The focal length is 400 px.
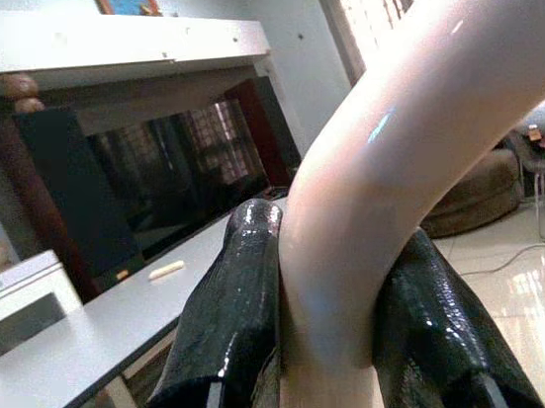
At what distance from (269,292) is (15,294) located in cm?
134.1

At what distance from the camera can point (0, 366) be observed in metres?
1.034

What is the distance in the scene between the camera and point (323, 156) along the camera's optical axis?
0.207 ft

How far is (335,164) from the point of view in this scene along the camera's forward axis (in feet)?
0.199

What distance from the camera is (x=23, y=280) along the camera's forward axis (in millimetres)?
1188

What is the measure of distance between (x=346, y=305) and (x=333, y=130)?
0.029 m

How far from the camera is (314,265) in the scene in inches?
2.58

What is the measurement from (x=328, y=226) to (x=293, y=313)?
0.058ft

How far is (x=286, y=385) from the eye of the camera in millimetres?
77

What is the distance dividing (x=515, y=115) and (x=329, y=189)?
33 millimetres

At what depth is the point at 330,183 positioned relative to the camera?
6.1 centimetres

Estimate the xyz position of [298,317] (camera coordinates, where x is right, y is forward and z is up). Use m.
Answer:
(0.004, 0.070, -0.019)

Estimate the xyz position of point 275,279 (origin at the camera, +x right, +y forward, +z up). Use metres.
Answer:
(0.001, 0.067, -0.012)

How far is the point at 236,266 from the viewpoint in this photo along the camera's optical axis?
0.219 ft

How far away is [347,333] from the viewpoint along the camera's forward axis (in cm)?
7.1

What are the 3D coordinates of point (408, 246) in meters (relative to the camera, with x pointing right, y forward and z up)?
(0.024, 0.070, -0.007)
